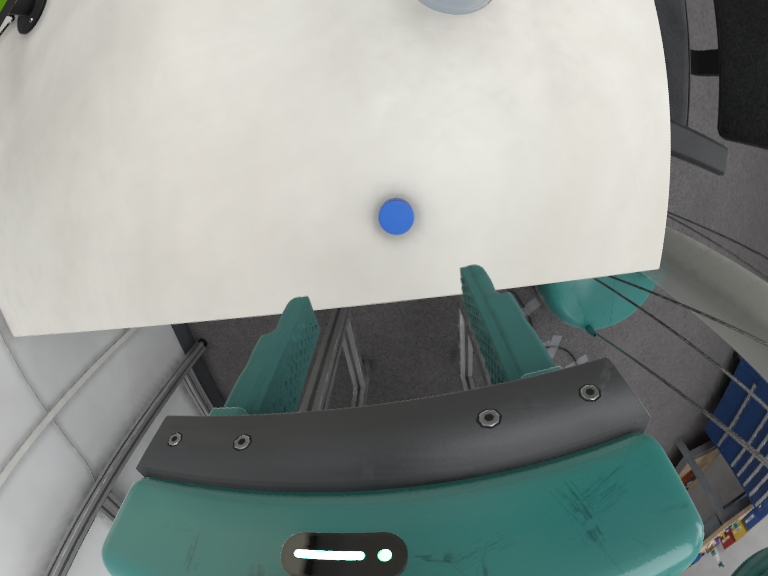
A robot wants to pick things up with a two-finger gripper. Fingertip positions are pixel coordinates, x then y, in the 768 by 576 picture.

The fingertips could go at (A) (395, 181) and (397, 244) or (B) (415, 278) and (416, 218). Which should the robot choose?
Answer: A

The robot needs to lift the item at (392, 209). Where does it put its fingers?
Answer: [[369, 214], [423, 213]]

